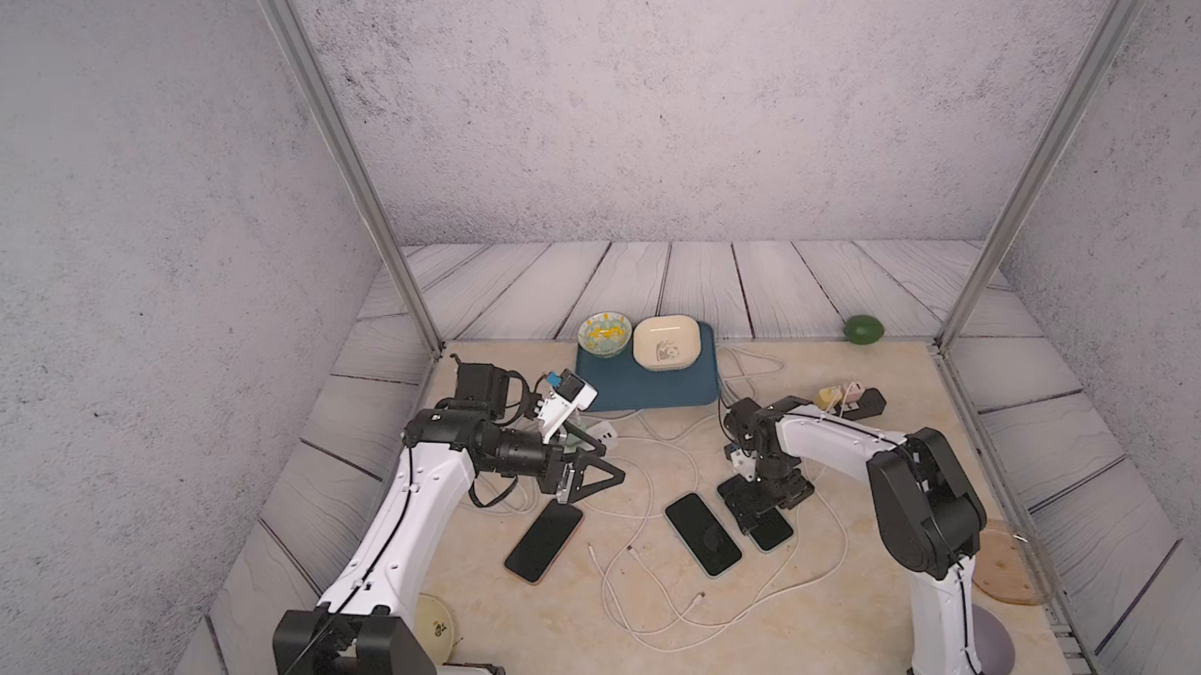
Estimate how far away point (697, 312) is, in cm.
121.4
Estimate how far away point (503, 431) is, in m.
0.677
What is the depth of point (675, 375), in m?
1.131
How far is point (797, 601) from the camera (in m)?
0.859
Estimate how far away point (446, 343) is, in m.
1.263
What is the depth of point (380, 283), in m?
1.060
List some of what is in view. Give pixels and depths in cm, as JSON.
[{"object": "white charging cable", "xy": [617, 588], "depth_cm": 87.3}, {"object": "pink case phone", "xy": [533, 554], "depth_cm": 90.8}, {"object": "cream square dish", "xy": [662, 342], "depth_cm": 119.4}, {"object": "small patterned bowl", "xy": [601, 334], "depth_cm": 121.1}, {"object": "green round fruit", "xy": [860, 329], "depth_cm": 120.3}]
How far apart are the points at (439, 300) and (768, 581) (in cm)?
88.7
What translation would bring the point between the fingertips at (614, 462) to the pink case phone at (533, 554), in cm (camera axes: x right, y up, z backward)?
-15.0, -18.1, -17.9
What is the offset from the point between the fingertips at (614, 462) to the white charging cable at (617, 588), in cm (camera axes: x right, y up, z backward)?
-0.7, -22.5, -14.4
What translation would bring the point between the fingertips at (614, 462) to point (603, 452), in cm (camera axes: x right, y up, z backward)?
-1.9, 0.9, -4.2
